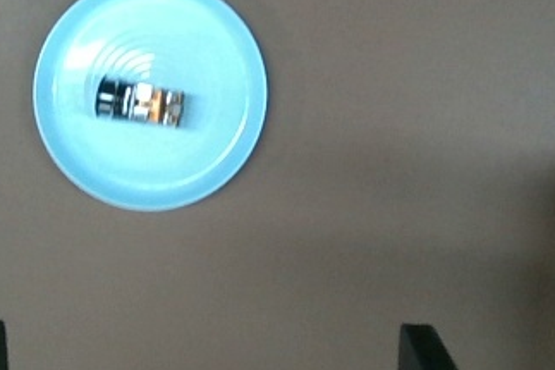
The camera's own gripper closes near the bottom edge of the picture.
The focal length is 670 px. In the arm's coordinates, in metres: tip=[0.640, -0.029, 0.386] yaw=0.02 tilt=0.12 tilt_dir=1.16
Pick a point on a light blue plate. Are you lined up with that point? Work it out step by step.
Light blue plate: pixel (160, 31)
Where the gripper would land: (210, 194)
Gap right in the picture: about -0.038 m
Gap up in the picture: about 0.133 m
Picture right, in the arm's axes = (cos(yaw), sin(yaw)) = (cos(0.02), sin(0.02)) = (1.000, 0.020)
Picture up, in the arm's axes = (-sin(yaw), cos(yaw)) = (-0.020, 1.000)
Move = gap right * picture right + gap up * picture up = -0.038 * (1.000, 0.020) + 0.133 * (-0.020, 1.000) = (-0.041, 0.132) m
New position = tip + move = (0.640, -0.029) + (-0.041, 0.132) = (0.599, 0.103) m
Length of the move = sqrt((-0.041)^2 + 0.132^2) = 0.138 m
Lined up (within 0.02 m)? 0.138 >= 0.02, so no
